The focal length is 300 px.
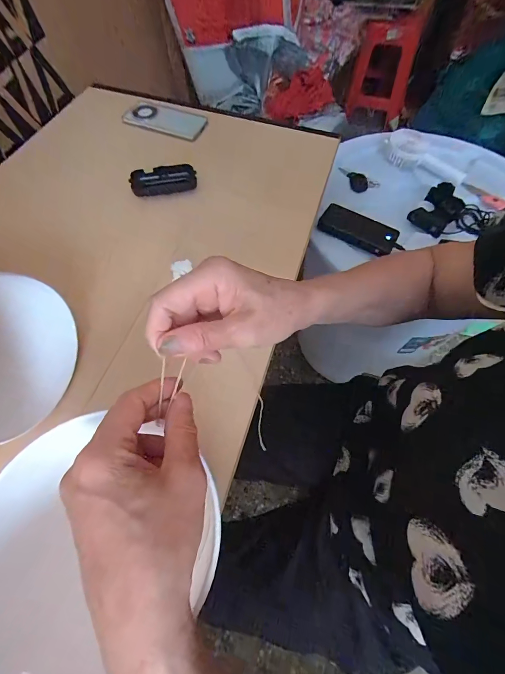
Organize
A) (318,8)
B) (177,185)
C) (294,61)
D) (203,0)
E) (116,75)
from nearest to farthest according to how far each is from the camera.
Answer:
1. (177,185)
2. (203,0)
3. (294,61)
4. (116,75)
5. (318,8)

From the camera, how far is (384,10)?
1.630 m

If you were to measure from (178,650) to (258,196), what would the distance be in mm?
788

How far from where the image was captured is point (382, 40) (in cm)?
160.5

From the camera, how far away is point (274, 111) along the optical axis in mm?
1092

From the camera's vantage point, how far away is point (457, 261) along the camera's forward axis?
335mm

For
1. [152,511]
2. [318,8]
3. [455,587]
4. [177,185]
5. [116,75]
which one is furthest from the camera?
[318,8]

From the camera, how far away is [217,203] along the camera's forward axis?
0.758 metres

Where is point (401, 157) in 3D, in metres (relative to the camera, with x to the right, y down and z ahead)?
(0.368, -0.442, 0.752)

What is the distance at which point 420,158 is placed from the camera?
0.747m

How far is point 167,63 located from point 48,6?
0.354 meters

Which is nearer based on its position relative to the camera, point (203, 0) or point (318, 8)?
point (203, 0)

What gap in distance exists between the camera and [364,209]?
683 millimetres

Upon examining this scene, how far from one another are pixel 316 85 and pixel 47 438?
4.370 ft

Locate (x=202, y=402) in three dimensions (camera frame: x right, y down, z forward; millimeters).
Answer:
(-62, 81, 377)

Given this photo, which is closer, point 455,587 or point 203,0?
point 455,587

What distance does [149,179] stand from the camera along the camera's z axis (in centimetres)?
53.6

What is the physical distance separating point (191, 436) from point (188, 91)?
1.438 m

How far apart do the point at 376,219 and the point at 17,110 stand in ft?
2.612

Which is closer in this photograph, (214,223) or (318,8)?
(214,223)

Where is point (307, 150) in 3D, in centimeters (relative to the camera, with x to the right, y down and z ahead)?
(11.8, -40.0, 65.5)

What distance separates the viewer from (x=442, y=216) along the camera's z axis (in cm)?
65.9
